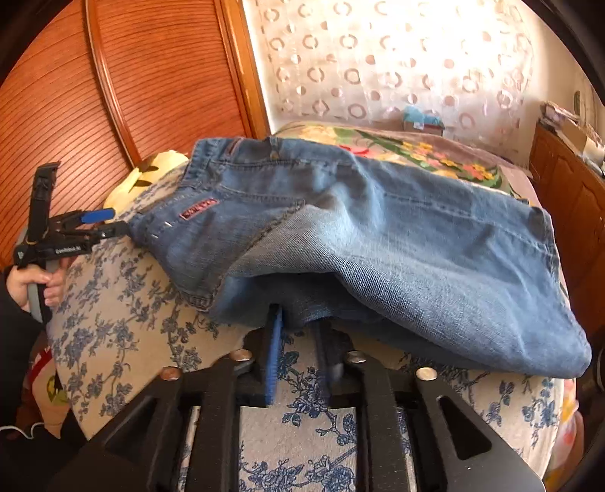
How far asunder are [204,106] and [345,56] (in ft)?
4.143

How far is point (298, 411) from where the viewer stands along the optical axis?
12.1 cm

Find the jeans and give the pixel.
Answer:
(378,235)

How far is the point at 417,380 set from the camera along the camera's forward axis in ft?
0.197

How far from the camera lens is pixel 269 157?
288 millimetres

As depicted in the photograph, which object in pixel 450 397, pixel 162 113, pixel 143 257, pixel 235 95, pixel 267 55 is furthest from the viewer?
pixel 267 55

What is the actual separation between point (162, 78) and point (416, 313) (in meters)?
1.103

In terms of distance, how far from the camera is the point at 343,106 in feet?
5.534

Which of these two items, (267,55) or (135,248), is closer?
(135,248)

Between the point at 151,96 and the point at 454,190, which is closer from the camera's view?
the point at 454,190

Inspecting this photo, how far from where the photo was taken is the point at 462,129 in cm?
128.9

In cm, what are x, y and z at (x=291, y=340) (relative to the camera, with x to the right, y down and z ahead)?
(-0.3, 6.5, 15.8)

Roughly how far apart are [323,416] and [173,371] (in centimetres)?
9.9

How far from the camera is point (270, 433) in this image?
0.112 meters

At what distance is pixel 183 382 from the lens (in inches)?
2.48

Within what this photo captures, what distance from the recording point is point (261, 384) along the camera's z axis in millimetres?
66

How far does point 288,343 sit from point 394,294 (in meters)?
0.088

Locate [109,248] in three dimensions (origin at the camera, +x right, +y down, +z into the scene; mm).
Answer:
(-302, -3, 288)
